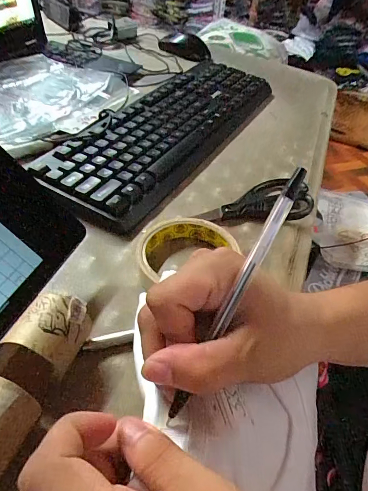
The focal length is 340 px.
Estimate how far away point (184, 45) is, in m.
0.649
